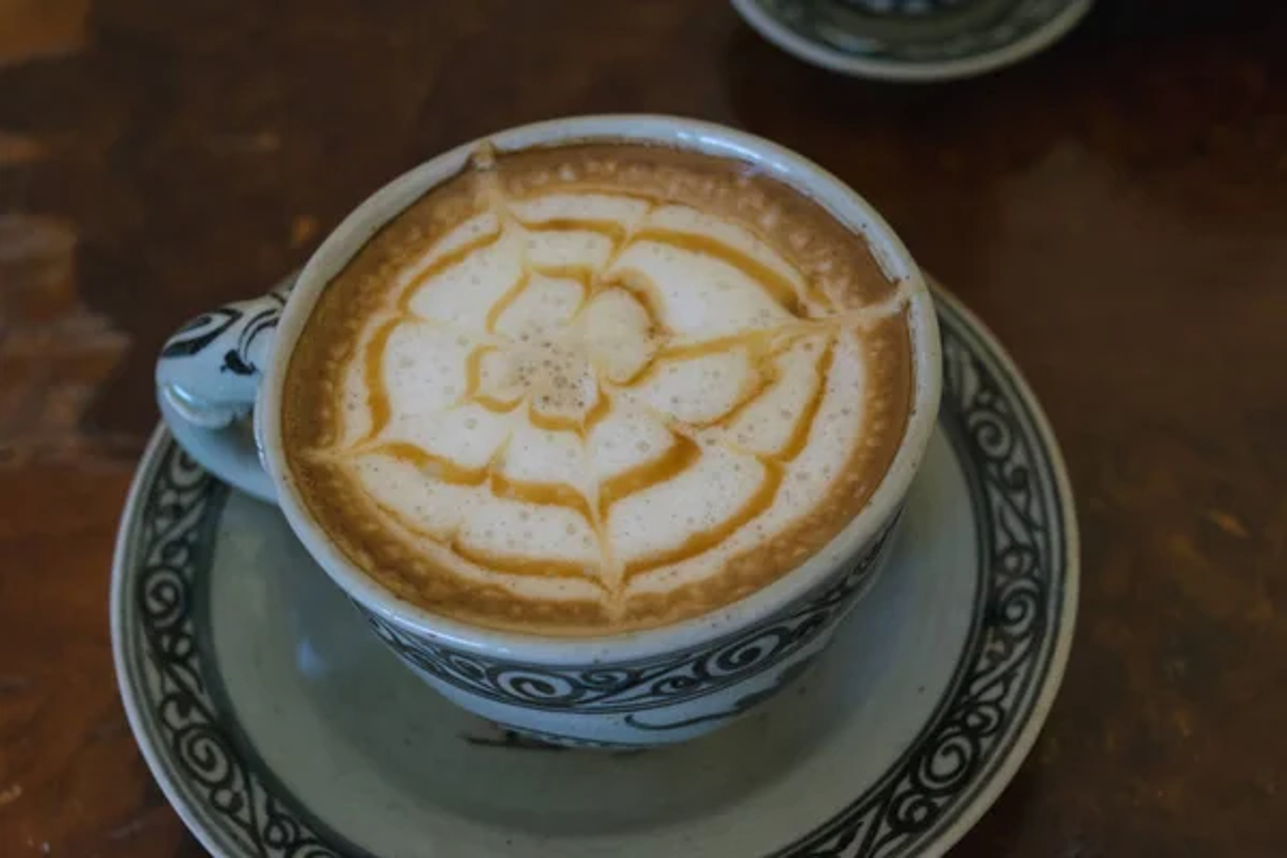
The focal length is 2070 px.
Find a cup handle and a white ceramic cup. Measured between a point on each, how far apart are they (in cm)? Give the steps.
Cup handle: at (222, 387), depth ≈ 32.0 cm
White ceramic cup: at (530, 663), depth ≈ 28.0 cm
Gap across the image ≈ 6.3 cm
Depth gap = 32.0 - 28.0 = 4.0 cm
Total distance = sqrt(gap across the image^2 + depth gap^2) = sqrt(6.3^2 + 4.0^2) = 7.5 cm
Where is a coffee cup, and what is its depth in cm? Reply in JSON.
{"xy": [608, 644], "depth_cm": 27.7}
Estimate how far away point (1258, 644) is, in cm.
32.8
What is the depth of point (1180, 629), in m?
0.33
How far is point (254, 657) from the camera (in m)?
0.33
